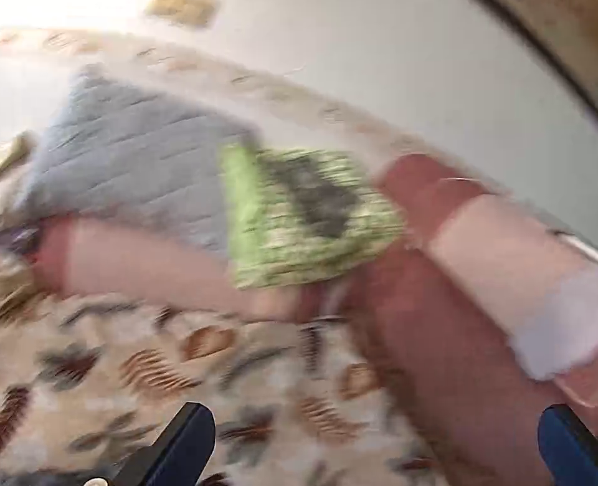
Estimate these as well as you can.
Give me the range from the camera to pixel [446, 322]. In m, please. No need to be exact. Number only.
0.90
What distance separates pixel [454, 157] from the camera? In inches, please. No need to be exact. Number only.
54
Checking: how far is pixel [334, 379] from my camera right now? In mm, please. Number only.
886
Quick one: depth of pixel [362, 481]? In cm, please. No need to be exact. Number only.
62
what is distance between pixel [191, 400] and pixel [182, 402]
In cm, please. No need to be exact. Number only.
2
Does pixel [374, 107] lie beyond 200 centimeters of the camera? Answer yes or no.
no
